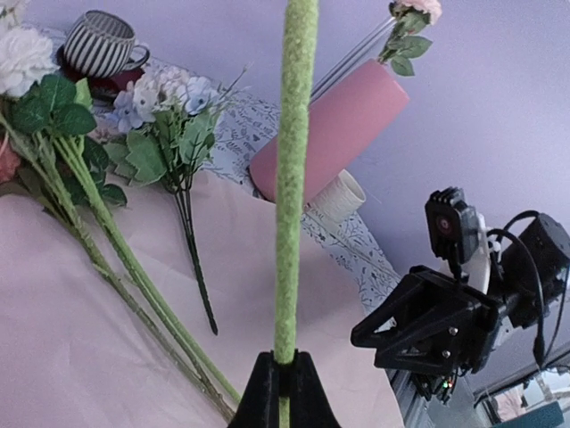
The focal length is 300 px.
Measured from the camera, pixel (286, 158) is 0.06 meters away.
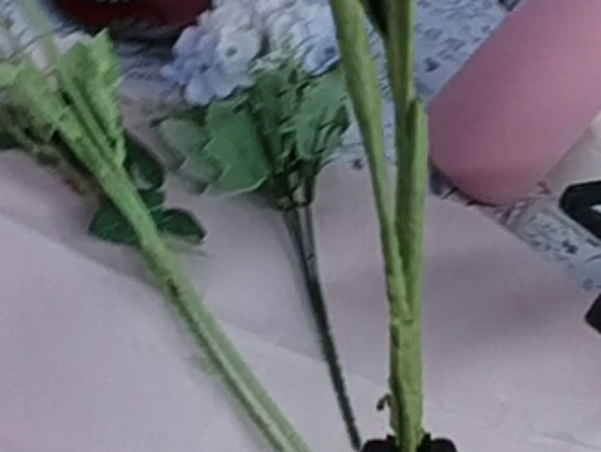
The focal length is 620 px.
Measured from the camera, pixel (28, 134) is 0.34 meters away.
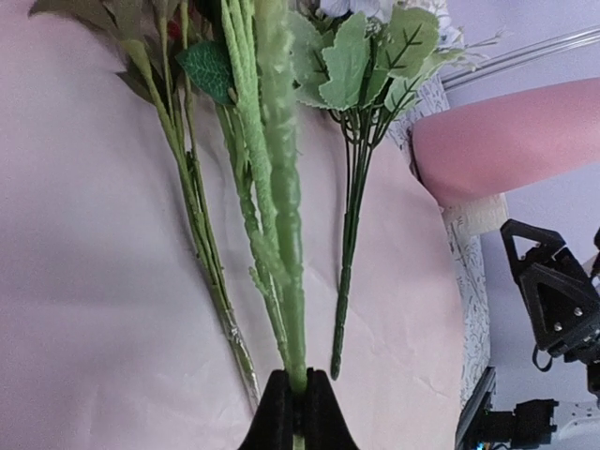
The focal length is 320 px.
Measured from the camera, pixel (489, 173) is 0.31 meters away.
